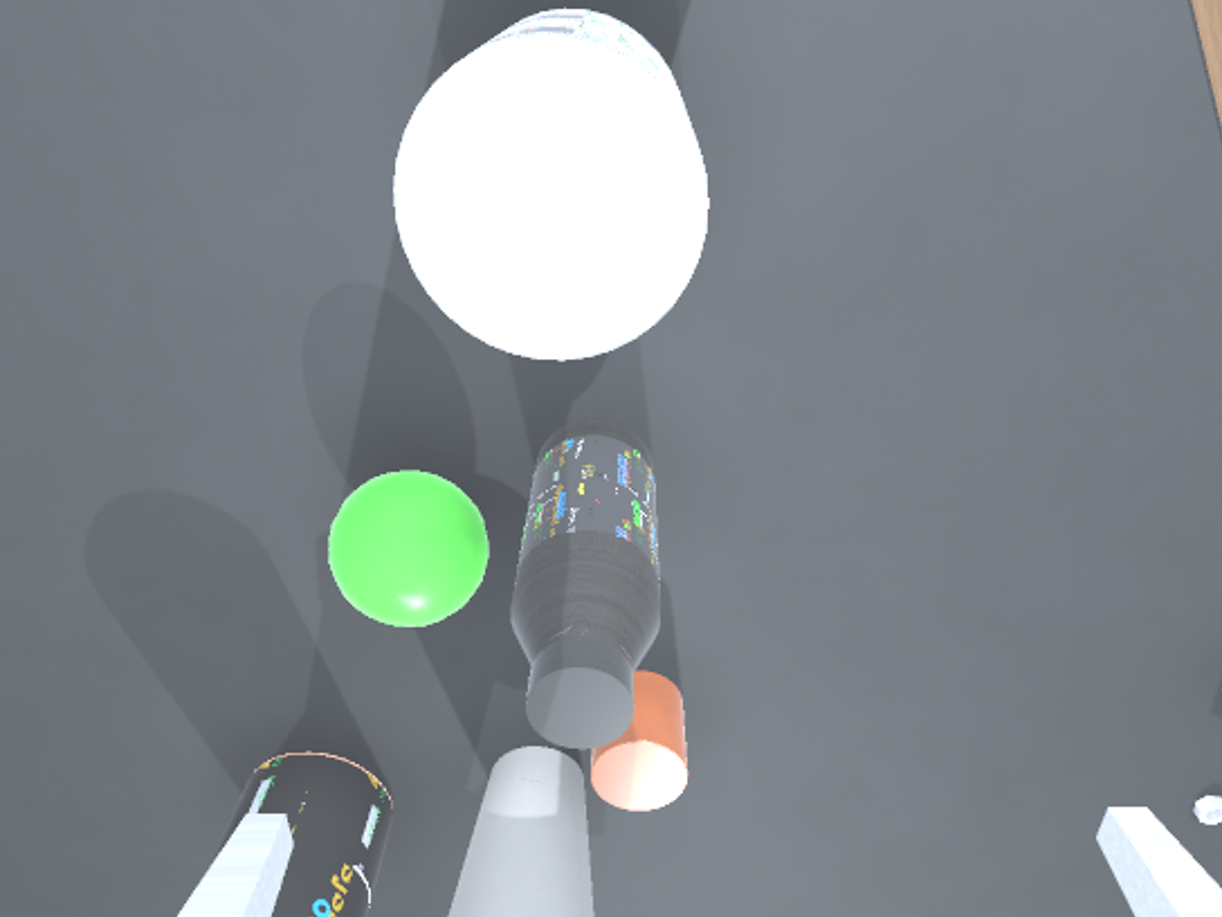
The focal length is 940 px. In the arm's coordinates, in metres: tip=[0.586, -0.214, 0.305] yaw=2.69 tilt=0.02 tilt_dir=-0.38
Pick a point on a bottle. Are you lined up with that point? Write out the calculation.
Bottle: at (587, 580)
Spot straight below the gripper: (650, 229)
Gap right in the image ~ -0.019 m
Gap up in the image ~ -0.076 m
Image right, in the arm's axes = (cos(yaw), sin(yaw)) = (cos(2.69), sin(2.69)) = (-0.900, 0.436)
Image up, in the arm's axes = (-sin(yaw), cos(yaw)) = (-0.436, -0.900)
Move = gap right * image right + gap up * image up = -0.019 * (-0.900, 0.436) + (-0.076) * (-0.436, -0.900) = (0.050, 0.060) m
Target = tip + move = (0.586, -0.214) + (0.050, 0.060) = (0.636, -0.154) m
Distance to move = sqrt(0.050**2 + 0.060**2) = 0.078 m
Lined up (within 0.02 m)? 0.078 >= 0.02, so no
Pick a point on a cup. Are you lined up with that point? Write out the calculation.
Cup: at (524, 888)
Spot straight below the gripper: (650, 229)
Gap right in the image ~ -0.048 m
Gap up in the image ~ -0.239 m
Image right, in the arm's axes = (cos(yaw), sin(yaw)) = (cos(2.69), sin(2.69)) = (-0.900, 0.436)
Image up, in the arm's axes = (-sin(yaw), cos(yaw)) = (-0.436, -0.900)
Move = gap right * image right + gap up * image up = -0.048 * (-0.900, 0.436) + (-0.239) * (-0.436, -0.900) = (0.147, 0.194) m
Target = tip + move = (0.586, -0.214) + (0.147, 0.194) = (0.733, -0.020) m
Distance to move = sqrt(0.147**2 + 0.194**2) = 0.243 m
Lined up (within 0.02 m)? 0.243 >= 0.02, so no
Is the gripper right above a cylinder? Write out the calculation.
Cylinder: at (645, 749)
Spot straight below the gripper: (650, 229)
Gap right in the image ~ 0.002 m
Gap up in the image ~ -0.203 m
Image right, in the arm's axes = (cos(yaw), sin(yaw)) = (cos(2.69), sin(2.69)) = (-0.900, 0.436)
Image up, in the arm's axes = (-sin(yaw), cos(yaw)) = (-0.436, -0.900)
Move = gap right * image right + gap up * image up = 0.002 * (-0.900, 0.436) + (-0.203) * (-0.436, -0.900) = (0.087, 0.184) m
Target = tip + move = (0.586, -0.214) + (0.087, 0.184) = (0.673, -0.030) m
Distance to move = sqrt(0.087**2 + 0.184**2) = 0.204 m
Lined up (within 0.02 m)? 0.204 >= 0.02, so no
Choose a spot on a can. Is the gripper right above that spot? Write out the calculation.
Can: at (553, 187)
Spot straight below the gripper: (650, 229)
Gap right in the image ~ -0.025 m
Gap up in the image ~ 0.036 m
Image right, in the arm's axes = (cos(yaw), sin(yaw)) = (cos(2.69), sin(2.69)) = (-0.900, 0.436)
Image up, in the arm's axes = (-sin(yaw), cos(yaw)) = (-0.436, -0.900)
Move = gap right * image right + gap up * image up = -0.025 * (-0.900, 0.436) + 0.036 * (-0.436, -0.900) = (0.007, -0.043) m
Target = tip + move = (0.586, -0.214) + (0.007, -0.043) = (0.593, -0.257) m
Distance to move = sqrt(0.007**2 + (-0.043)**2) = 0.044 m
Lined up (within 0.02 m)? 0.044 >= 0.02, so no
